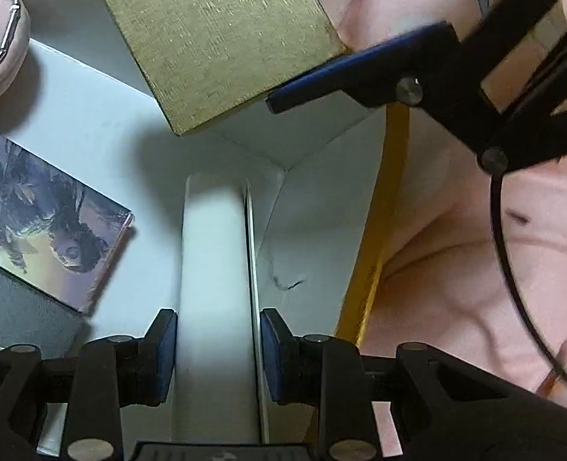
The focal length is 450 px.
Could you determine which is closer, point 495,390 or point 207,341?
point 495,390

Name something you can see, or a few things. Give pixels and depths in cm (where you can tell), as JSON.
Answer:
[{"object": "silver carabiner", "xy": [11, 28], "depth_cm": 15.1}, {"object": "orange-rimmed storage box", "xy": [371, 234], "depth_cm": 18.1}, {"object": "black cable", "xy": [508, 269]}, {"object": "picture-printed case", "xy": [36, 216], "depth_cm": 17.2}]

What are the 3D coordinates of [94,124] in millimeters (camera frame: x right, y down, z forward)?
(-98, -56, 215)

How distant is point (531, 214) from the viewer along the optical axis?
213 mm

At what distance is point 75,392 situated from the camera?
0.074 m

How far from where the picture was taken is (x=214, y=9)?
0.139 meters

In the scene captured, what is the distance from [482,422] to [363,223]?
121mm

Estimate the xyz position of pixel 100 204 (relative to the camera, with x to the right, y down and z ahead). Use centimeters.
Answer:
(-8.2, -1.1, 18.8)

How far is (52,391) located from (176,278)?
0.458ft

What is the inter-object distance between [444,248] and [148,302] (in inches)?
5.87

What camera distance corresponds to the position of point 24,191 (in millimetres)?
171

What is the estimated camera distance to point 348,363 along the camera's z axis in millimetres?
94

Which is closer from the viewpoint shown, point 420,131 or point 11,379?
point 11,379

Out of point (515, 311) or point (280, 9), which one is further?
point (515, 311)

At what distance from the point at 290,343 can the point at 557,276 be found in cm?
17.3

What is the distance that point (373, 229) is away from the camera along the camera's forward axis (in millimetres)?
181

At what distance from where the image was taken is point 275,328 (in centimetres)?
12.5

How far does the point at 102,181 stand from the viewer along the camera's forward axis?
0.210m
